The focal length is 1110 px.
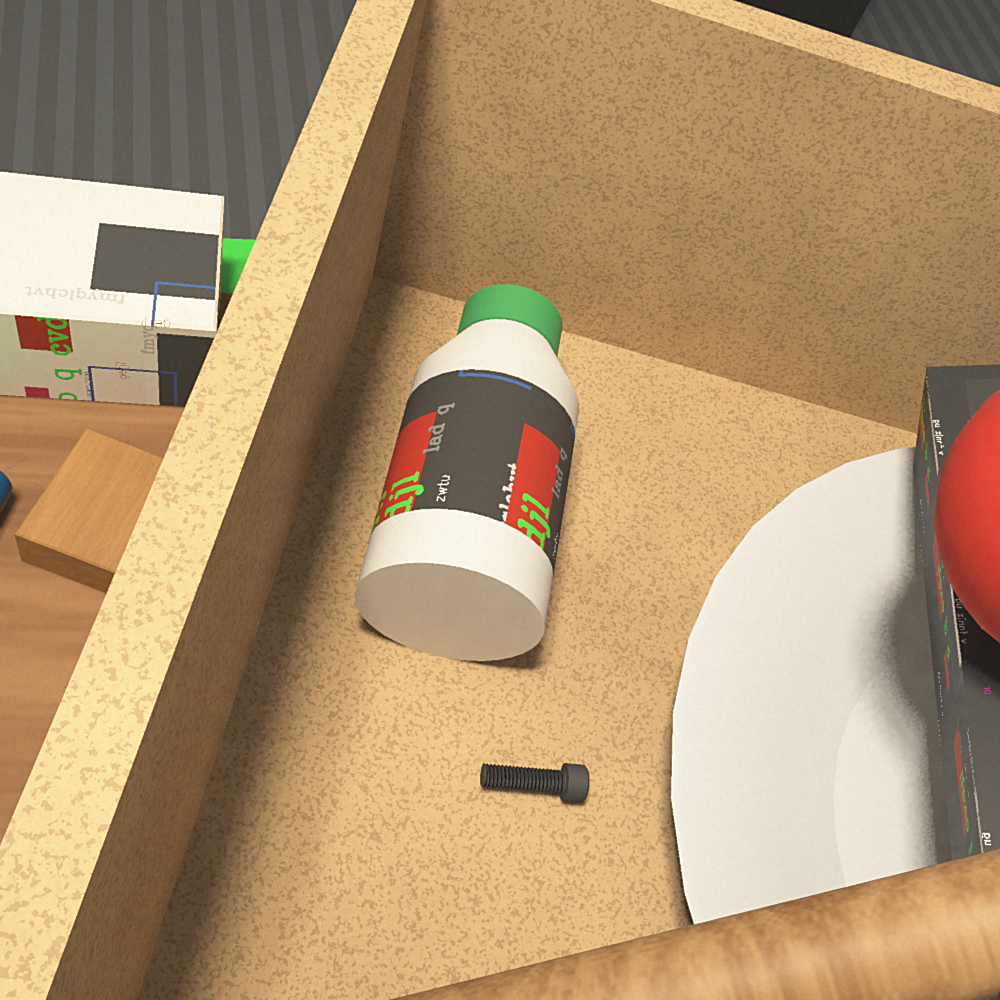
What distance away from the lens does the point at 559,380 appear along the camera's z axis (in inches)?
11.58

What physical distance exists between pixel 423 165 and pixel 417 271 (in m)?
0.042

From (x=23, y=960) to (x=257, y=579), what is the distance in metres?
0.123

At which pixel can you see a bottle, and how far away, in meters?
[476, 487], 0.264 meters

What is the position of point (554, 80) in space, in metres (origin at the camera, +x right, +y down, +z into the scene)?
(0.014, -0.109, 0.288)

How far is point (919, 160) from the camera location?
290 mm

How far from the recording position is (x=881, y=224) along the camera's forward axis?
0.308 metres

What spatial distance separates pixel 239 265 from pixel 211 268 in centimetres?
5.2

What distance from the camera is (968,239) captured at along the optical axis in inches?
12.11

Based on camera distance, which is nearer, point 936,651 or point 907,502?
point 936,651

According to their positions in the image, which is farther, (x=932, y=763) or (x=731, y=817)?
(x=932, y=763)

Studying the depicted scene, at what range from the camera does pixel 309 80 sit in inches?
68.06

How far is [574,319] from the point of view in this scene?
358 millimetres

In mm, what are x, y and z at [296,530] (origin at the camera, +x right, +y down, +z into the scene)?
(-55, 8, 301)

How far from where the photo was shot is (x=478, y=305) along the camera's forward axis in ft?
1.033

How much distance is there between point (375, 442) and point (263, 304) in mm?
134

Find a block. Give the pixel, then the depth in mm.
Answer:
[89, 510], 277 mm

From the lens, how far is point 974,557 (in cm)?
21.5

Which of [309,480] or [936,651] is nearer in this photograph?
[936,651]
